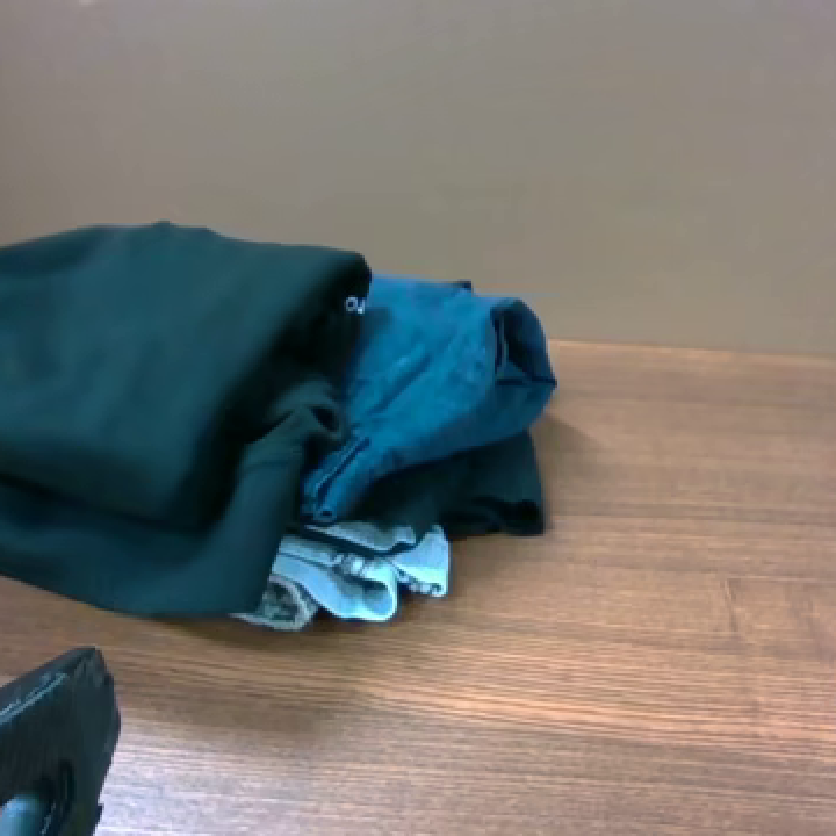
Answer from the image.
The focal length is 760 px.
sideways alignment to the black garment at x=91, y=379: 161 mm to the left
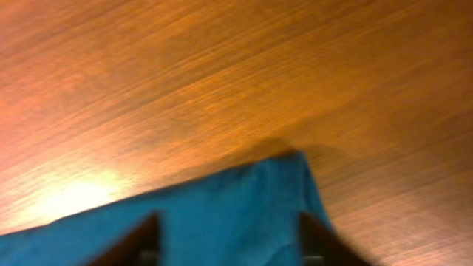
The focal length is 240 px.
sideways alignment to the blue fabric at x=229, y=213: 5 mm to the left
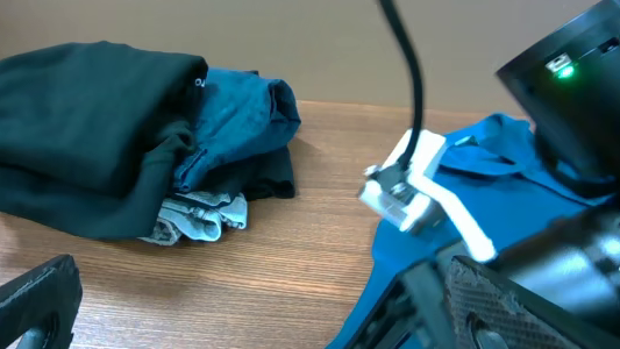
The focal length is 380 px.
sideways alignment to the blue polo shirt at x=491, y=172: 252 mm to the right
